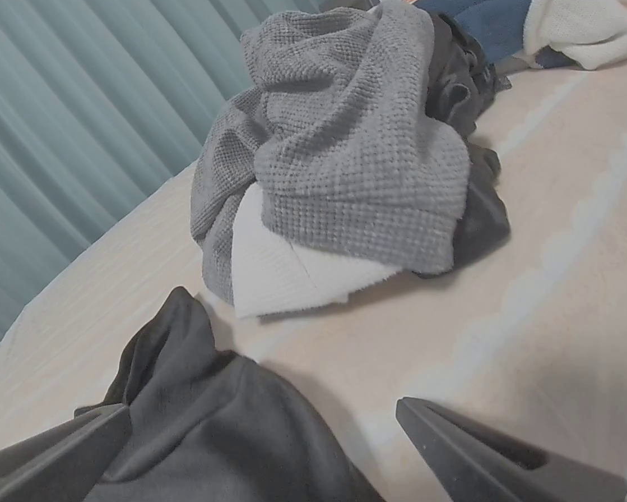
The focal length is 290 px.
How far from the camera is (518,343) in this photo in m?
0.097

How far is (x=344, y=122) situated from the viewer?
115 millimetres

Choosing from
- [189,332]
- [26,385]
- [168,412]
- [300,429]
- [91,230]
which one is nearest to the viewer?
[300,429]

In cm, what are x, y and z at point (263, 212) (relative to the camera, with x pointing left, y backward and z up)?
(2.4, -13.8, 1.8)

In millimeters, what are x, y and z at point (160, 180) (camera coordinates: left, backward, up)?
(710, -1227, 342)

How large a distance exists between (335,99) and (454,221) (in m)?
0.073

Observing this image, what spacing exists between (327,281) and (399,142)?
64 mm

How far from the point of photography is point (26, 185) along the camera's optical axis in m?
0.970

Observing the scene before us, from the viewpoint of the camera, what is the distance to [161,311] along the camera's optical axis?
202mm

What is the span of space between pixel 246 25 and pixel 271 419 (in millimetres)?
1477

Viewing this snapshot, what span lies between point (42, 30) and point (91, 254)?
1.089 m

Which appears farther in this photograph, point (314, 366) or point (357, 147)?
point (314, 366)

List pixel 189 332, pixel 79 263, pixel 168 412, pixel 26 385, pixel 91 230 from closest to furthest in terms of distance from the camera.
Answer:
pixel 168 412
pixel 189 332
pixel 26 385
pixel 79 263
pixel 91 230

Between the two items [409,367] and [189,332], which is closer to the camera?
[409,367]

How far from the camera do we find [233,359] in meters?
0.145

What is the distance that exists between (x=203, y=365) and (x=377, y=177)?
0.399ft

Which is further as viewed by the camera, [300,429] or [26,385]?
[26,385]

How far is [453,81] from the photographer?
0.519 feet

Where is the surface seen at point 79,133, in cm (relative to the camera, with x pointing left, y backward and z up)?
(103.0, -99.2, 55.3)

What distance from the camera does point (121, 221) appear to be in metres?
0.895

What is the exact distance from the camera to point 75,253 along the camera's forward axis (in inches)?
47.57

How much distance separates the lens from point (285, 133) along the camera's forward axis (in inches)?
5.58

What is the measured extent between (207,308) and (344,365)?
124 mm
